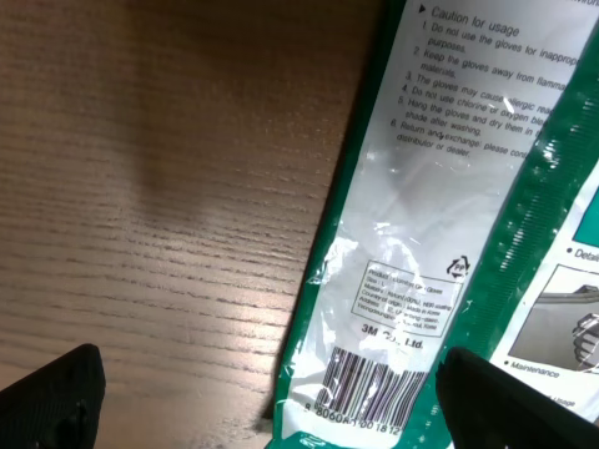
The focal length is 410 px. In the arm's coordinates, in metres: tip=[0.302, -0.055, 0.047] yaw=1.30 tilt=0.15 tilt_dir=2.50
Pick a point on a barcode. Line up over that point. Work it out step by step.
Barcode: at (370, 393)
Going straight down, the gripper lands at: (257, 267)
Gap right in the picture ≈ 0.043 m
Gap up in the picture ≈ -0.045 m
Picture right, in the arm's axes = (cos(yaw), sin(yaw)) = (cos(1.30), sin(1.30)) = (0.267, 0.964)
Picture up, in the arm's axes = (-sin(yaw), cos(yaw)) = (-0.964, 0.267)
Move = gap right * picture right + gap up * picture up = 0.043 * (0.267, 0.964) + (-0.045) * (-0.964, 0.267) = (0.055, 0.029) m
Target = tip + move = (0.302, -0.055) + (0.055, 0.029) = (0.357, -0.026) m
Distance to move = sqrt(0.055^2 + 0.029^2) = 0.062 m
Lined up to begin with (within 0.02 m)? 0.062 >= 0.02, so no
